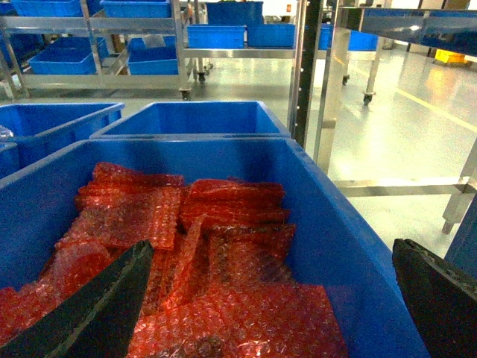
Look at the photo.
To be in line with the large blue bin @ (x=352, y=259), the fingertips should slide 69 millimetres to the right.
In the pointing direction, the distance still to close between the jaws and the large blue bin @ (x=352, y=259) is 87 millimetres.
